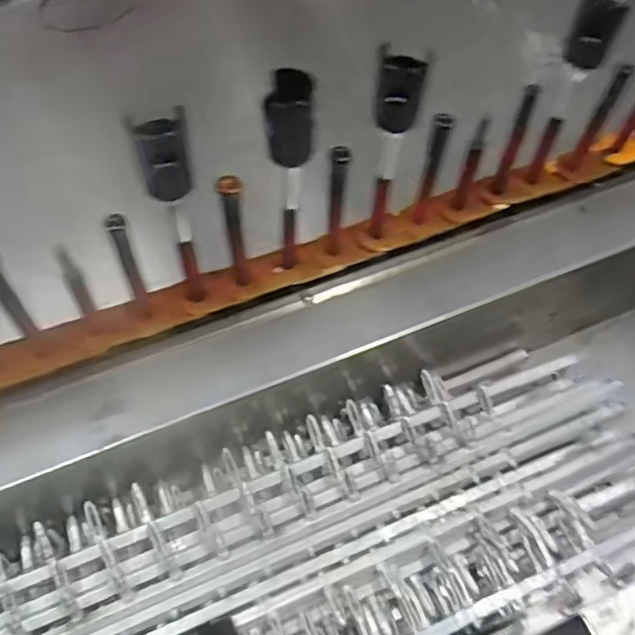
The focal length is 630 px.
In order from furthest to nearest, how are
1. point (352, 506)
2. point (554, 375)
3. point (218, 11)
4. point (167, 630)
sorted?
point (218, 11) > point (554, 375) > point (352, 506) > point (167, 630)

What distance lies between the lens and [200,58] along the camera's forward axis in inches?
42.67

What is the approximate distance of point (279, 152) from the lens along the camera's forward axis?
0.50 metres

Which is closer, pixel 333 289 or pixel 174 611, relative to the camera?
pixel 174 611

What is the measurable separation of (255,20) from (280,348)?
649 millimetres

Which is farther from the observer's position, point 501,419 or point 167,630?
point 501,419

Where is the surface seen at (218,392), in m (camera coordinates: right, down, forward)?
(-0.105, 0.080, 0.674)

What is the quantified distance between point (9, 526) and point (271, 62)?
0.81 metres

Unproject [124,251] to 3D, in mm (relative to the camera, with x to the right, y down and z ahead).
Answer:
(-163, -56, 537)

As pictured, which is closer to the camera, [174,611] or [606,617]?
[174,611]

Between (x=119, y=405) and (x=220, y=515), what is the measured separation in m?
0.15

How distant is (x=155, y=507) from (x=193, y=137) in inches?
28.33

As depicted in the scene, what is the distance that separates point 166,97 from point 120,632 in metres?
0.85

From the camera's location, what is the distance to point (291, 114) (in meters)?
0.48

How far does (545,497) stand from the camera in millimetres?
641

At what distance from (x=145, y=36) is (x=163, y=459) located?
728 millimetres

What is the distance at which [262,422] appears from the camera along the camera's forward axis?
2.307 ft

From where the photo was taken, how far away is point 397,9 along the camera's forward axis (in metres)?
0.97

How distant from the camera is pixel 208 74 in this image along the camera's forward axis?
43.51 inches

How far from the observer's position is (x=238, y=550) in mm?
613

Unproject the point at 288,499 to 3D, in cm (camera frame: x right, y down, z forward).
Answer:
(-3.0, 19.0, 66.0)

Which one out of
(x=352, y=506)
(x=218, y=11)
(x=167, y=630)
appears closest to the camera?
(x=167, y=630)

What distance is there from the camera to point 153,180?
478mm
